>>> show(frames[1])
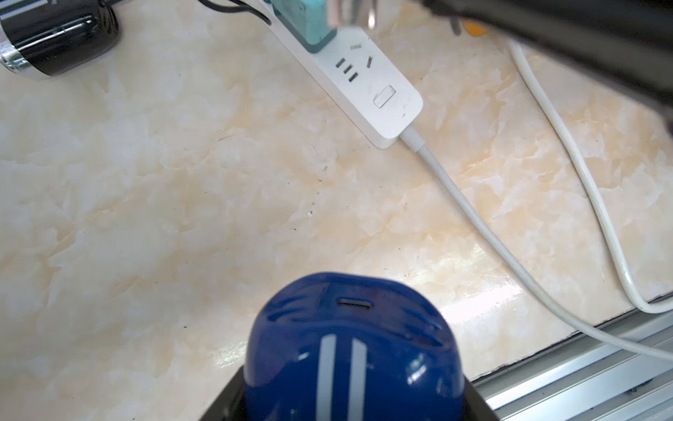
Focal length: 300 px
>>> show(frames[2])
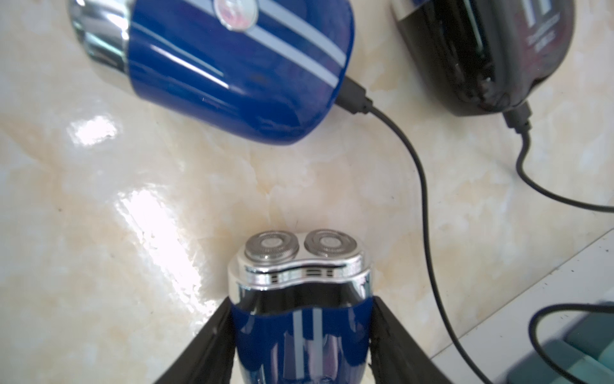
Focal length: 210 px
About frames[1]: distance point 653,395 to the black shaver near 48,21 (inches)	19.7
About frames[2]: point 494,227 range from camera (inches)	5.2
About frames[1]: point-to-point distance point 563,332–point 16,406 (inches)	15.6
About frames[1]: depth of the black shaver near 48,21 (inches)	7.7
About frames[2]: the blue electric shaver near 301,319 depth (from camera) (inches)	2.5
